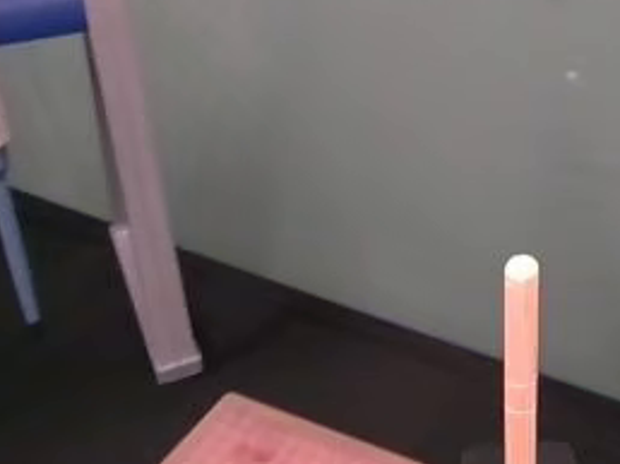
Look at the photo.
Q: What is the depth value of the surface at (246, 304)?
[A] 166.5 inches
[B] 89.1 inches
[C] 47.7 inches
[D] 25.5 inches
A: D
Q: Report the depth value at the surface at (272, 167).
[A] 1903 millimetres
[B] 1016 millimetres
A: B
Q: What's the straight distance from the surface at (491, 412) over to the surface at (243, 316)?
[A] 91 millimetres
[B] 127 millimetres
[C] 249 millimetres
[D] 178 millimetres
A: D
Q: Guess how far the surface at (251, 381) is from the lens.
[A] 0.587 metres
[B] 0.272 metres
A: A
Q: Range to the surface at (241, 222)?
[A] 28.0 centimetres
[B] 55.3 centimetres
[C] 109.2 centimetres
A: C
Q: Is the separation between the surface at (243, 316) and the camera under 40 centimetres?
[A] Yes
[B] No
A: B
